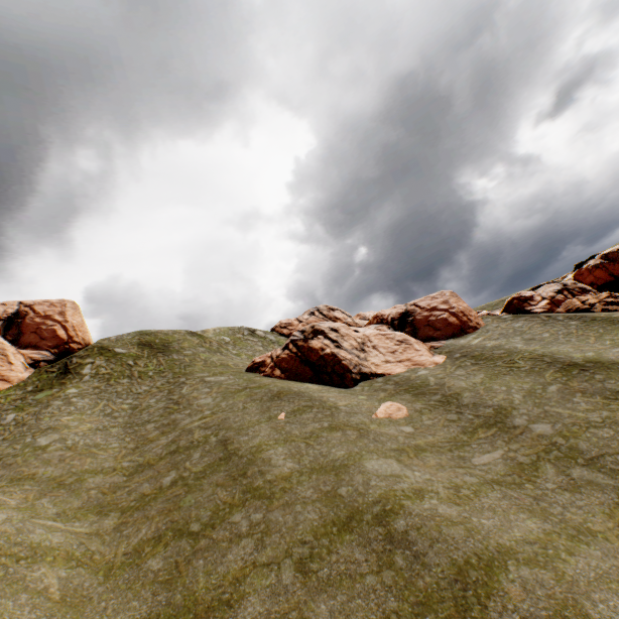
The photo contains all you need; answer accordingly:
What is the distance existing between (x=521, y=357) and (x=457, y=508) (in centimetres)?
1619

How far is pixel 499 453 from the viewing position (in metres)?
15.4

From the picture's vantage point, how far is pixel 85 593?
34.9 ft

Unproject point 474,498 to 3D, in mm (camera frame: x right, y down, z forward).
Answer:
(6386, 7355, 12412)

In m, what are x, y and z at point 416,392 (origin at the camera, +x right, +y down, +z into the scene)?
(7.70, 6.03, 23.05)

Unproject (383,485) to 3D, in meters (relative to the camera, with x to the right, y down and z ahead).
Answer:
(3.01, 7.17, 13.00)

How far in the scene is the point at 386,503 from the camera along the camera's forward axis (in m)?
12.1

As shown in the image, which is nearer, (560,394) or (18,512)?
(18,512)

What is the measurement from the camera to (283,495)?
44.1ft

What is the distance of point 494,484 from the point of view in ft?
43.8

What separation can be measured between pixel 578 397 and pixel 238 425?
19.6 meters

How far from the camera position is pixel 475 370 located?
78.9 ft

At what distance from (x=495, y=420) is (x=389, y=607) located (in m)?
12.0

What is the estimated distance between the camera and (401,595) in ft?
29.7

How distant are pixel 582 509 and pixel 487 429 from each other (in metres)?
5.64

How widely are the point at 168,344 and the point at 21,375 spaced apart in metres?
14.4

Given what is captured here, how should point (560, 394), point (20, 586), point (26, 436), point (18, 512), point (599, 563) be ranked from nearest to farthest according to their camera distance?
point (599, 563), point (20, 586), point (18, 512), point (560, 394), point (26, 436)

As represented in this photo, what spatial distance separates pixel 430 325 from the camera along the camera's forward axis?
3457 centimetres

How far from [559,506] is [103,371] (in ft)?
123

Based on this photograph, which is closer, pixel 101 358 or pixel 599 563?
pixel 599 563

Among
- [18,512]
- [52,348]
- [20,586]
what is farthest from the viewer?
[52,348]

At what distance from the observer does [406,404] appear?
21.7 m

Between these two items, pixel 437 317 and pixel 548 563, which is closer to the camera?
pixel 548 563
